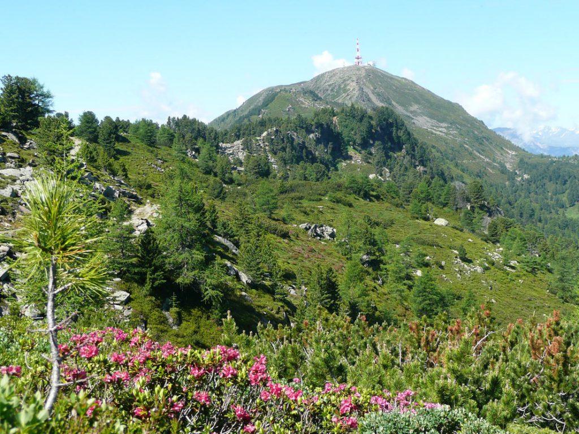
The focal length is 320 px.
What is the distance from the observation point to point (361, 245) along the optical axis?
233 feet

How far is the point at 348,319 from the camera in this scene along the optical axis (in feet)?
62.8

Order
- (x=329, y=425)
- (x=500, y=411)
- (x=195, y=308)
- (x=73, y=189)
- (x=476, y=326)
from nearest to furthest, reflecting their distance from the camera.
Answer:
(x=73, y=189) < (x=329, y=425) < (x=500, y=411) < (x=476, y=326) < (x=195, y=308)

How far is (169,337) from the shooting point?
2352 centimetres

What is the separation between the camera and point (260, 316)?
111ft

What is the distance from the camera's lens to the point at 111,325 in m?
17.7

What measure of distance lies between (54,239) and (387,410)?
783cm

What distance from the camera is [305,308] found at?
34.5 metres

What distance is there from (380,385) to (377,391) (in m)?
1.43

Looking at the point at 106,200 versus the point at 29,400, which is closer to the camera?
the point at 29,400

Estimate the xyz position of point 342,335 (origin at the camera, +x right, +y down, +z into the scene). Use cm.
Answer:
(268, 600, 1623)

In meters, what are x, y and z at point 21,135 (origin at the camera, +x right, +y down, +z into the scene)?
(-43.19, -13.18, 51.72)

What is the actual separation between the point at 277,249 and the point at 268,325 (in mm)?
42030

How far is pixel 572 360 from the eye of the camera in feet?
35.9

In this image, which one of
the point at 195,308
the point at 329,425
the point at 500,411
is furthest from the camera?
the point at 195,308

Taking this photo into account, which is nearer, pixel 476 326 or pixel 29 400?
pixel 29 400

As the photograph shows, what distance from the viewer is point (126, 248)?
26016 millimetres

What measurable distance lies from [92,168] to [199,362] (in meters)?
59.2

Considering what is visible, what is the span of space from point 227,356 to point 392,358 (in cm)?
882

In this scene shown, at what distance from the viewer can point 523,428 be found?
889 cm

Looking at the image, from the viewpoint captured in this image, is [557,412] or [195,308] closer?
[557,412]

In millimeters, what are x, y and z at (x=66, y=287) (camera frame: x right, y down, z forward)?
(-2949, 931, 4238)

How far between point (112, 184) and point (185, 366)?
5361 cm
